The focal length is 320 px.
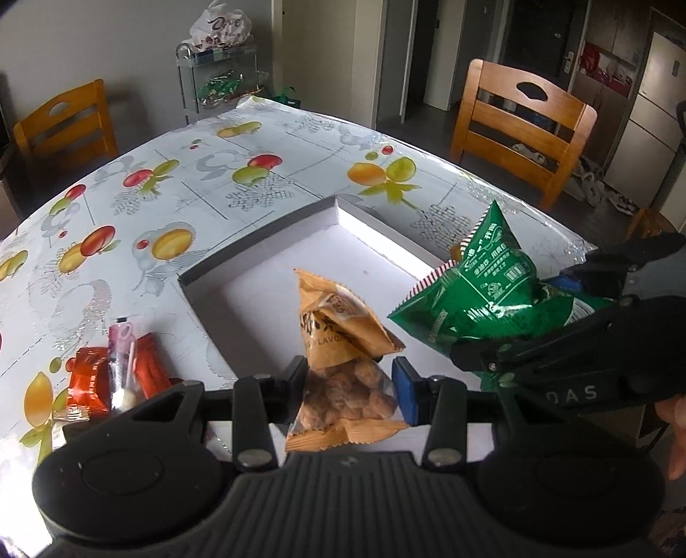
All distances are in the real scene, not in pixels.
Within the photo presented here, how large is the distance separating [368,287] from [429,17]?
3.259 metres

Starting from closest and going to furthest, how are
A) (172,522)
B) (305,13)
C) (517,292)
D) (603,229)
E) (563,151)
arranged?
(172,522) → (517,292) → (563,151) → (305,13) → (603,229)

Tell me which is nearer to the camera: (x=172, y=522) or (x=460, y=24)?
(x=172, y=522)

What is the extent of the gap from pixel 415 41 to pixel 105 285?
10.119ft

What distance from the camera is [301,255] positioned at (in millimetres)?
334

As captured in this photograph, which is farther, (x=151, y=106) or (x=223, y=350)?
(x=151, y=106)

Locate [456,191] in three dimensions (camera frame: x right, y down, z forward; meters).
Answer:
(0.155, -0.121, 0.409)

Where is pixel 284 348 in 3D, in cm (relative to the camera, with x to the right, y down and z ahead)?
(-4.9, 5.7, 26.0)

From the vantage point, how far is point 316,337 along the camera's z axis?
130 mm

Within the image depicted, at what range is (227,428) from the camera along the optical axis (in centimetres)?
21.4

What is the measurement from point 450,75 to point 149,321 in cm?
351.4

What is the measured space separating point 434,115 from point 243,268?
315.6 cm

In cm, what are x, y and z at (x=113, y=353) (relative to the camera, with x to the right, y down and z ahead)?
(-20.5, 6.5, 22.7)

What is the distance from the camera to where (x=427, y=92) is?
9.791 ft

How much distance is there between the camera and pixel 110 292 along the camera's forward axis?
0.965ft

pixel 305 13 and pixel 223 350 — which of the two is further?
pixel 305 13

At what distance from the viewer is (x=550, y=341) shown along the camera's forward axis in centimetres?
11.5

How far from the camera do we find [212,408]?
0.288 ft

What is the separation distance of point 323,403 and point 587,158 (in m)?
3.622

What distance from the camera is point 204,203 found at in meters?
0.400

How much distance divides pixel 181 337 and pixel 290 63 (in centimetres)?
200.7

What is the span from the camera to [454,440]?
6.4 centimetres

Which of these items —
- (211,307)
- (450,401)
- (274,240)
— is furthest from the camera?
(274,240)
